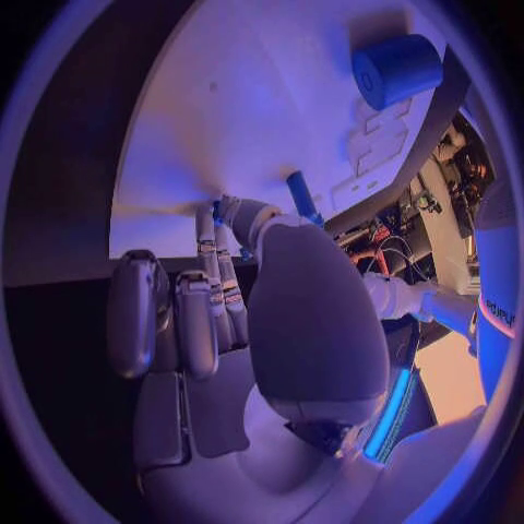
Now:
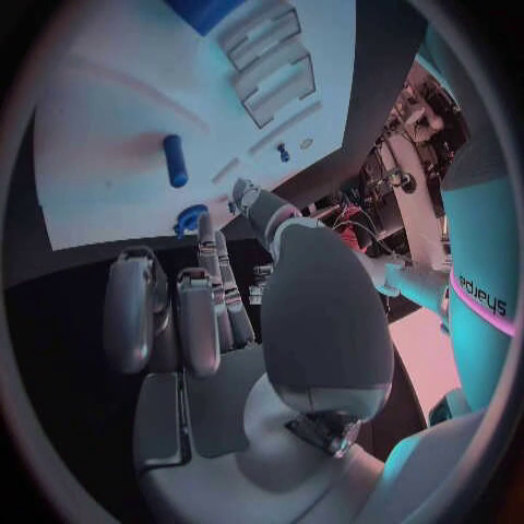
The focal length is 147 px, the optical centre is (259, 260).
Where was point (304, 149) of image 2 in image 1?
[369, 188]
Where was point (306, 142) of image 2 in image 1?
[372, 183]
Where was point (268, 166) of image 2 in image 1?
[337, 202]
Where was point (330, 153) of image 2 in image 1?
[382, 189]
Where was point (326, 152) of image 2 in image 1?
[380, 189]
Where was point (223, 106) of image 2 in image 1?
[335, 153]
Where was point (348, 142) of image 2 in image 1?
[397, 179]
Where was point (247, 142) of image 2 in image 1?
[335, 183]
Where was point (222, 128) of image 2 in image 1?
[325, 170]
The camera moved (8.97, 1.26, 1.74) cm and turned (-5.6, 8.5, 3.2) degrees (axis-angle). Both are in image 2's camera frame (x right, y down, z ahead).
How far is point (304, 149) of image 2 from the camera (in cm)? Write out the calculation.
Same point in image 1: (369, 188)
Lens distortion: too large to triangulate
Depth: about 22.4 cm
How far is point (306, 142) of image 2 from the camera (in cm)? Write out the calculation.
Same point in image 1: (372, 183)
Lens distortion: too large to triangulate
Depth: about 20.8 cm
